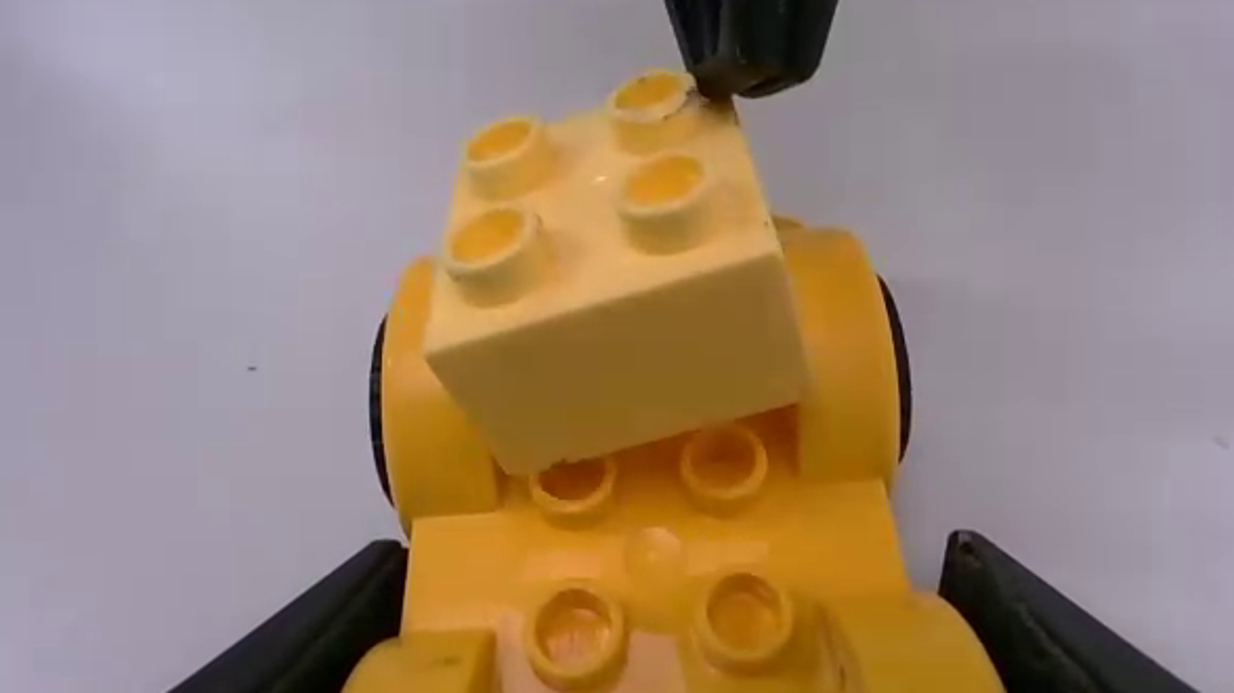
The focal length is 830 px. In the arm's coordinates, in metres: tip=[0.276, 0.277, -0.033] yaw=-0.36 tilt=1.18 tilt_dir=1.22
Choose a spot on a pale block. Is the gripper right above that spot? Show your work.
Pale block: at (622, 343)
Going straight down, the gripper lands at: (676, 584)
Offset right in the picture ~ -0.004 m
Offset up in the picture ~ 0.008 m
Picture right, in the arm's axes = (cos(yaw), sin(yaw)) = (cos(-0.36), sin(-0.36)) = (0.936, -0.352)
Picture up, in the arm's axes = (-sin(yaw), cos(yaw)) = (0.352, 0.936)
Move = offset right * picture right + offset up * picture up = -0.004 * (0.936, -0.352) + 0.008 * (0.352, 0.936) = (-0.001, 0.009) m
Target = tip + move = (0.276, 0.277) + (-0.001, 0.009) = (0.275, 0.286) m
Distance to move = sqrt((-0.001)**2 + 0.009**2) = 0.009 m
Lined up (within 0.02 m)? 0.009 < 0.02, so yes
